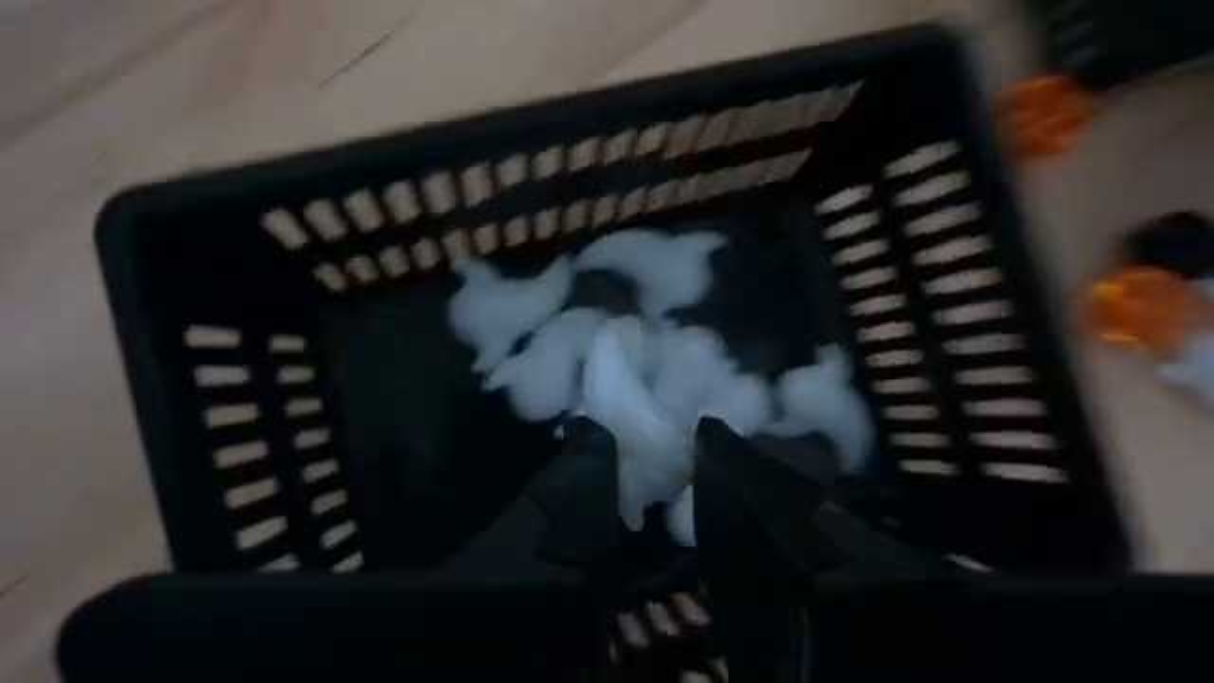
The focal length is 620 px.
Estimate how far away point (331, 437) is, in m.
0.136
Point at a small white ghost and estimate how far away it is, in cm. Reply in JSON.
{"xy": [499, 310], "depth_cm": 13.8}
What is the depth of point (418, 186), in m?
0.105
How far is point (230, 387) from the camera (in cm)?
10.4
